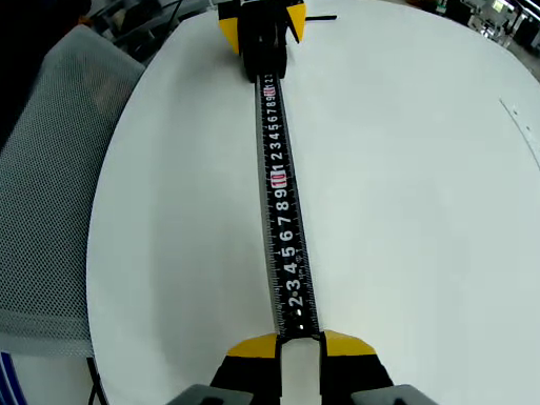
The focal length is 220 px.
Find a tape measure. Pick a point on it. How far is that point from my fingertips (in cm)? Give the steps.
Where the fingertips would meet: pixel (309, 331), depth ≈ 12.5 cm
Tape measure: pixel (292, 290), depth ≈ 12.8 cm
Ahead = object depth − fingertip depth = 12.8 − 12.5 = 0.3 cm
Right of the fingertips ≈ -1.0 cm
Down from the fingertips ≈ -2.6 cm
Straight-line distance = √(ahead² + right² + down²) = √(0.3² + (-1.0)² + (-2.6)²) = 2.8 cm
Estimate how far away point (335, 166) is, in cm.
16.3
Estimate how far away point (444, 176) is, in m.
0.161
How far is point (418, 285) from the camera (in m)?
0.137
